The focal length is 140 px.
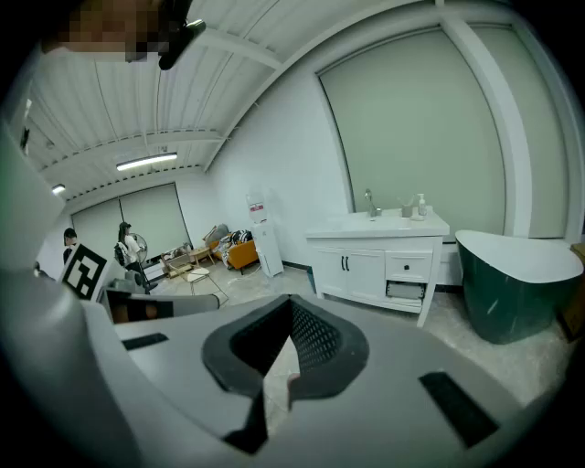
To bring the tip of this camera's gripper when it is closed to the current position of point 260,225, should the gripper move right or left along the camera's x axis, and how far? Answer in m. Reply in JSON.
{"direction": "left", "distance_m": 0.479}

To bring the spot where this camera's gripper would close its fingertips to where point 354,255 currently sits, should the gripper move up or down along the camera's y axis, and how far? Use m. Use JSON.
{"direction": "down", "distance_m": 0.126}

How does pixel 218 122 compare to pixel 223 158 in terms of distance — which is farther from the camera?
pixel 223 158

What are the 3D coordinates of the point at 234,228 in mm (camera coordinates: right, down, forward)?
(-1554, -74, 3510)

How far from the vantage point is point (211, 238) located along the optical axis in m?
3.550

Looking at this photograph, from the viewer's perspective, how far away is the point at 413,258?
66.2 centimetres

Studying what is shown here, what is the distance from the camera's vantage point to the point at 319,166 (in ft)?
4.647

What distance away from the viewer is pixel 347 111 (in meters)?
1.127

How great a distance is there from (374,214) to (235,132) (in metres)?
2.823

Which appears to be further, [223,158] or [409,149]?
[223,158]

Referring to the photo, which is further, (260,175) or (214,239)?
(214,239)

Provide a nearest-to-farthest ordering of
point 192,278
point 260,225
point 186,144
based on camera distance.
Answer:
point 192,278 → point 260,225 → point 186,144

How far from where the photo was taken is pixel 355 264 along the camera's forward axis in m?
0.967

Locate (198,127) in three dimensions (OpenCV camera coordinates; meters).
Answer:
(-1.783, -1.961, 1.950)

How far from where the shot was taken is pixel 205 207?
12.409 ft

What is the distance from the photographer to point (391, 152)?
3.348ft

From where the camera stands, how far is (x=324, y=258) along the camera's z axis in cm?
114.5

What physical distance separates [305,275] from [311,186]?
4.055 ft

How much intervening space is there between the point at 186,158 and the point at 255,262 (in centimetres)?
326.4

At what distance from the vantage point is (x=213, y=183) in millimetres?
3690

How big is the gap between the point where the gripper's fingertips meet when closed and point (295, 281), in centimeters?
186.7

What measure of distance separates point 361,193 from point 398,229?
776mm

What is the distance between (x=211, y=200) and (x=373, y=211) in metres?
4.337

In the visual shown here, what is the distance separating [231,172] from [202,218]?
1935 mm

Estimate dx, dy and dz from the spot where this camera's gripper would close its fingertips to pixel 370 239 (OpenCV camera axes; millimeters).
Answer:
(513, 0, 724)

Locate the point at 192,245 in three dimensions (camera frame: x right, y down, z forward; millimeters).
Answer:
(-3010, 437, 3600)

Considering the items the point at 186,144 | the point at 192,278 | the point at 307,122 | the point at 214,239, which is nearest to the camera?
the point at 307,122
